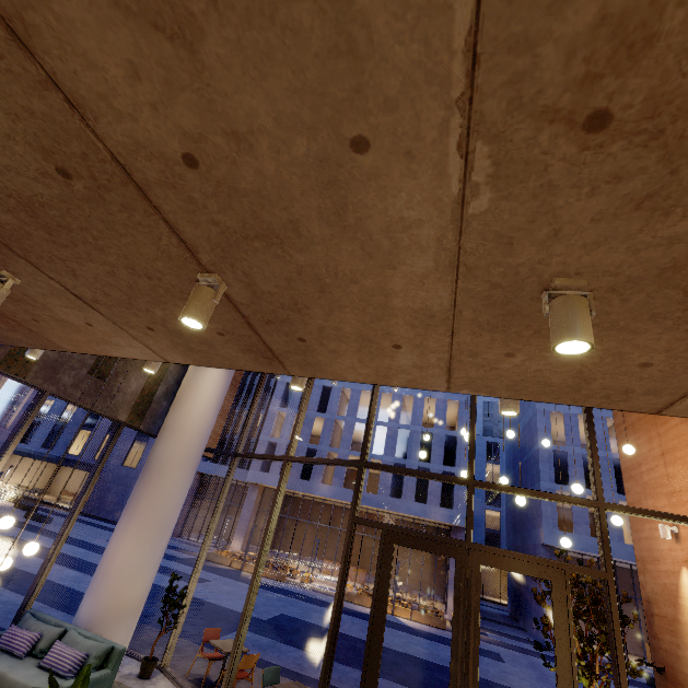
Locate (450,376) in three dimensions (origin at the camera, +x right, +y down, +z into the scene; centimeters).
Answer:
(85, 26, 279)

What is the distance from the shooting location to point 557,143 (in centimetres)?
114

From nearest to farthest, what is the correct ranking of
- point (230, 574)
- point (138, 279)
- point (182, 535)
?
1. point (138, 279)
2. point (230, 574)
3. point (182, 535)

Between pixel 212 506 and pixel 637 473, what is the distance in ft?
126

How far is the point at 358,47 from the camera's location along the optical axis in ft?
3.38

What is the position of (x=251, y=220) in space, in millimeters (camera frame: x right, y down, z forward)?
(-460, -614, 1736)

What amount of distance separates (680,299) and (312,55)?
1.86 m

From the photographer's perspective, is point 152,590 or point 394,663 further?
point 152,590

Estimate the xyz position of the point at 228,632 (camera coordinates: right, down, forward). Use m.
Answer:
(-3.96, 9.87, 12.01)

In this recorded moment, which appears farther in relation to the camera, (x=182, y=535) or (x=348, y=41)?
(x=182, y=535)

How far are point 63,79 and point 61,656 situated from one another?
8327 mm

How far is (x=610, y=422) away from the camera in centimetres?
2880

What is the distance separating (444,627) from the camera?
2068 centimetres

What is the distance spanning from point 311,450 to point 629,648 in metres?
28.9

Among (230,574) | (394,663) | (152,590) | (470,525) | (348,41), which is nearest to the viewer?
(348,41)

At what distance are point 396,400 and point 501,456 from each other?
28.4 metres

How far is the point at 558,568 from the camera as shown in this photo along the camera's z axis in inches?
214

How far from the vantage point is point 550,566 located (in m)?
5.44

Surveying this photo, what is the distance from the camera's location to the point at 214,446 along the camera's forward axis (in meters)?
12.0

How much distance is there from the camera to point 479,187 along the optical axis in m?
1.33

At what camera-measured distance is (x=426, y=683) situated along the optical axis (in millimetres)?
11676

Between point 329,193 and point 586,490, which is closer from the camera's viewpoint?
point 329,193

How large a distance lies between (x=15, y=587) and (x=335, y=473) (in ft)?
71.1
